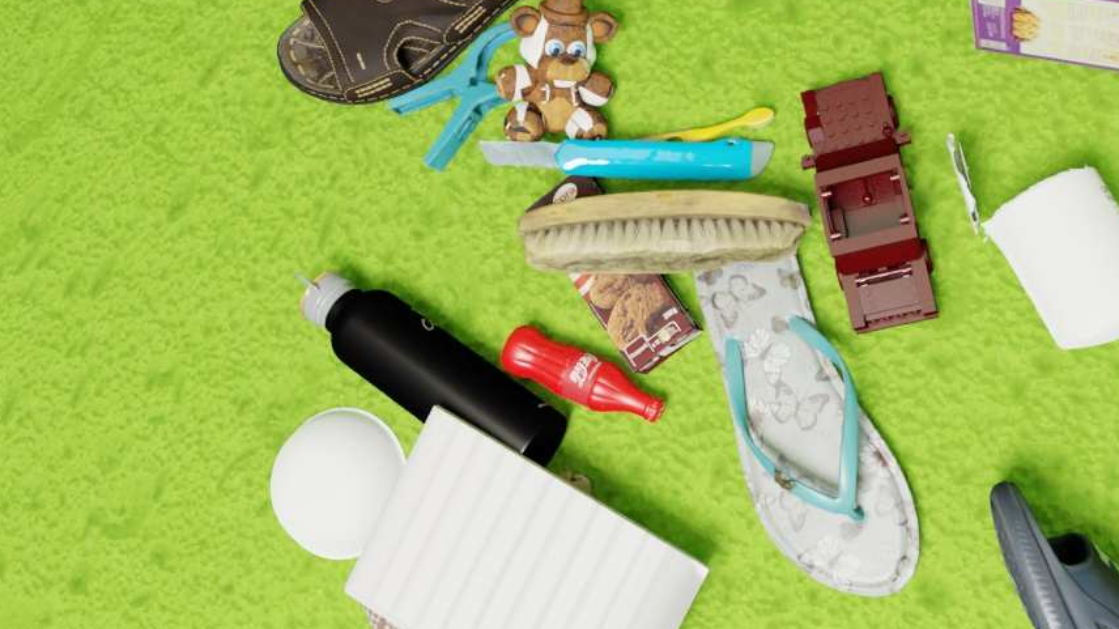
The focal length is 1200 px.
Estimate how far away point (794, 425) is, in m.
0.756
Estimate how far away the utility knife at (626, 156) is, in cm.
83.6
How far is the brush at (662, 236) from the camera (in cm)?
79.1
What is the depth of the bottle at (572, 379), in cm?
83.1
